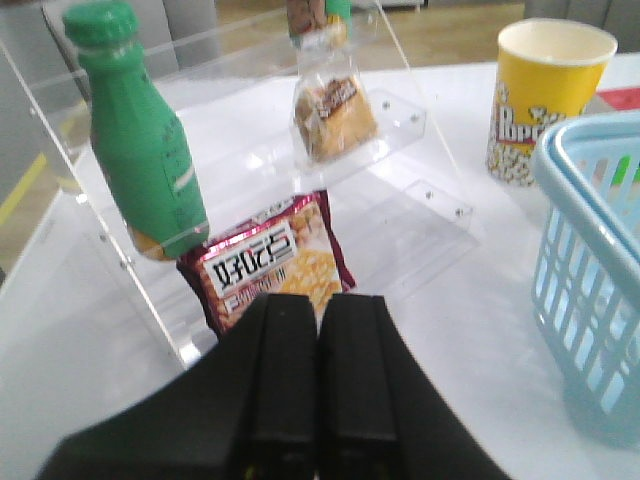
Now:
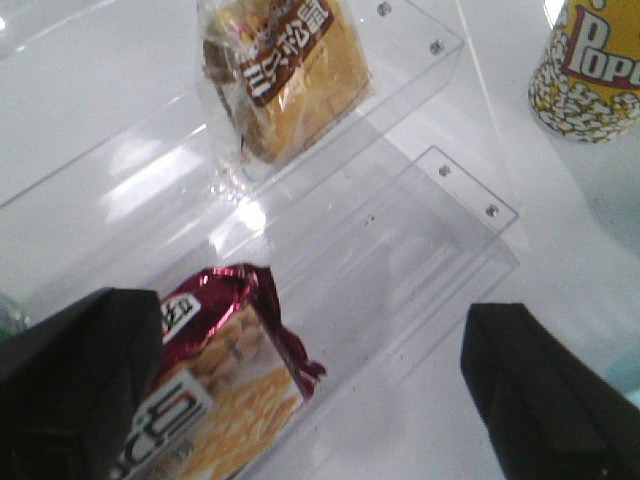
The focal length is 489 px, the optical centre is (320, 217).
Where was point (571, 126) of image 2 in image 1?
[511, 174]
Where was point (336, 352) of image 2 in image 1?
[363, 285]
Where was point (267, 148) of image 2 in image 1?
[324, 148]
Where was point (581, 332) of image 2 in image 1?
[518, 276]
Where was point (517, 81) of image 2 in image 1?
[480, 158]
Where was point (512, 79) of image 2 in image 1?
[476, 157]
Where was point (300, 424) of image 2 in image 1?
hidden
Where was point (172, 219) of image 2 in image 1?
hidden
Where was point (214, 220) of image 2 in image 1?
hidden
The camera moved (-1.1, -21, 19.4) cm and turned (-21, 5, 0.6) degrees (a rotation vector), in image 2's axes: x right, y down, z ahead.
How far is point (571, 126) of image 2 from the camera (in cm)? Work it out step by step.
Match in image 1: (511, 174)
Lens distortion: small
With the camera's turn undone = (511, 174) rotated by (21, -5, -0.6) degrees = (479, -19)
Parallax in y = -19 − 126 = -145 px
Pixels from centre = -19 − 217 = -236 px
Depth = (focal length × move down − pixels from centre × move ahead) / parallax = (489 × (-21) − (-236) × 19.4) / (-145) = (-10269 − (-4578.4)) / (-145) = -5690.6 / (-145) = 39.2 cm
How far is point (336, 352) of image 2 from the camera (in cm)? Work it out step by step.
Match in image 1: (363, 285)
Lens distortion: small
With the camera's turn undone = (363, 285) rotated by (21, -5, -0.6) degrees = (320, 103)
Parallax in y = 103 − 352 = -249 px
Pixels from centre = 103 − 217 = -114 px
Depth = (focal length × move down − pixels from centre × move ahead) / parallax = (489 × (-21) − (-114) × 19.4) / (-249) = (-10269 − (-2211.6)) / (-249) = -8057.4 / (-249) = 32.4 cm
